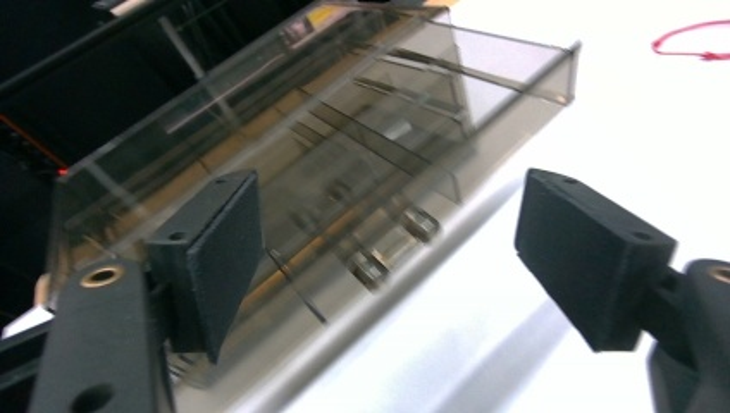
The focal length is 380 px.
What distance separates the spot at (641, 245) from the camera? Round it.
0.07 m
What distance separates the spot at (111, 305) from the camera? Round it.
0.06 m
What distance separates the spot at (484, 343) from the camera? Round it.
0.18 m
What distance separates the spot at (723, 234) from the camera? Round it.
0.18 m
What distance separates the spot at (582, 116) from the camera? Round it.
0.26 m
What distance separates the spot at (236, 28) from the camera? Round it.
1.56 m
